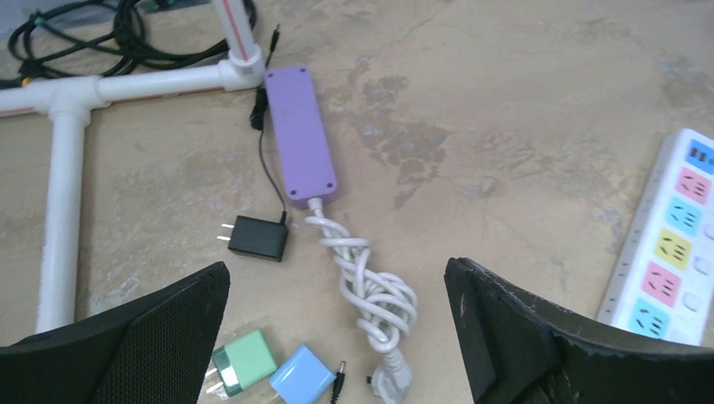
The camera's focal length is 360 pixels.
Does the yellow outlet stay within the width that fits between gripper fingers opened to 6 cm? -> yes
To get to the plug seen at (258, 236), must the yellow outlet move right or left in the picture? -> left
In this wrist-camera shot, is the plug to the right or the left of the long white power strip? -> left
